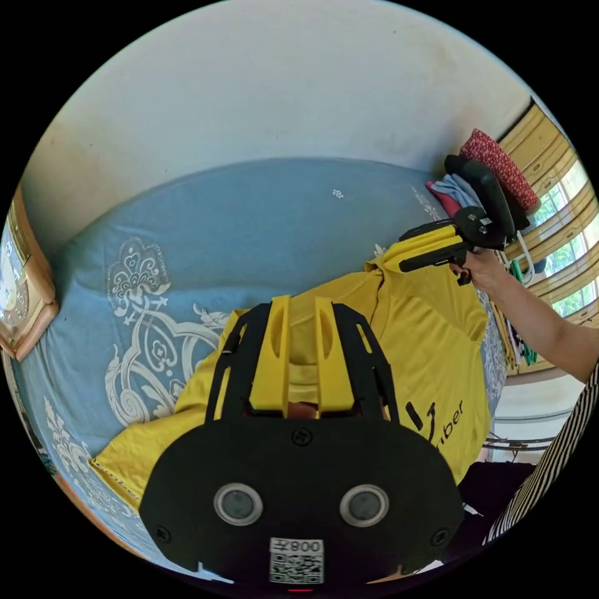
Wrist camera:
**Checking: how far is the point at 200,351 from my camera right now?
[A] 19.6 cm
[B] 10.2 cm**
[A] 19.6 cm

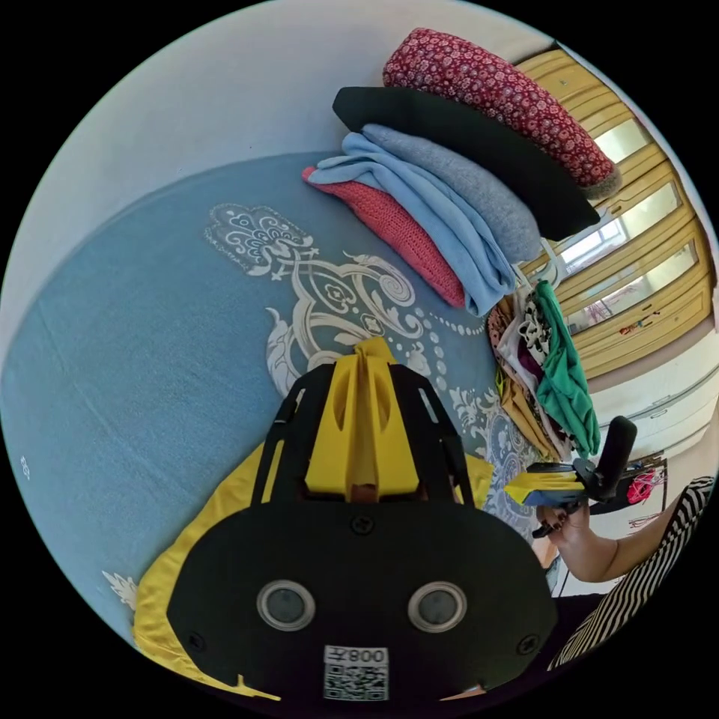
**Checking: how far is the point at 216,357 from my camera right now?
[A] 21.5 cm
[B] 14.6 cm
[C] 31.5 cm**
[B] 14.6 cm

